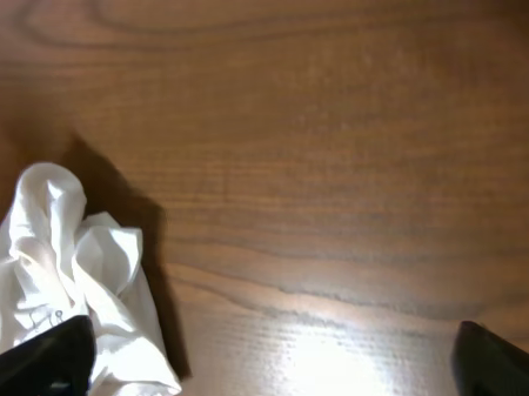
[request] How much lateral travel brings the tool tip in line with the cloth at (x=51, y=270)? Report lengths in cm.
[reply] left 16.8
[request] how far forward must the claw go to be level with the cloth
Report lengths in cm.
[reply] 16.7
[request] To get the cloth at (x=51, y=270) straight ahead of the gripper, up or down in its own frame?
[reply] down
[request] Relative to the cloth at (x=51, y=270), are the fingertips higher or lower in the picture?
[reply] lower
